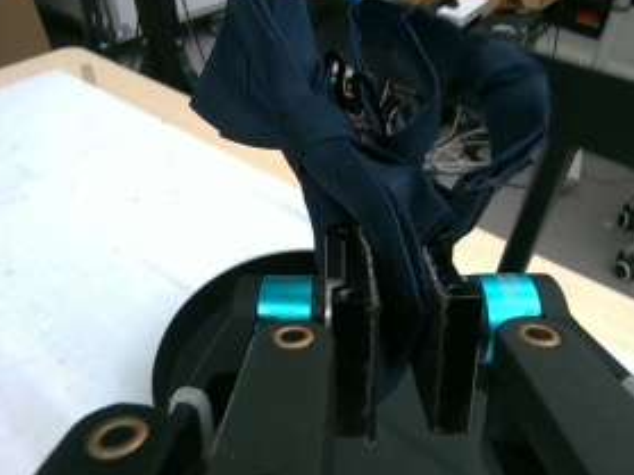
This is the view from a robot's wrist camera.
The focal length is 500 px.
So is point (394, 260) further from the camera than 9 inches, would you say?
no
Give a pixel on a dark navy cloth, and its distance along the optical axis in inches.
(369, 148), 4.2 inches
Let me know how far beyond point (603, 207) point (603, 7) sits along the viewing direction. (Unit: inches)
32.0
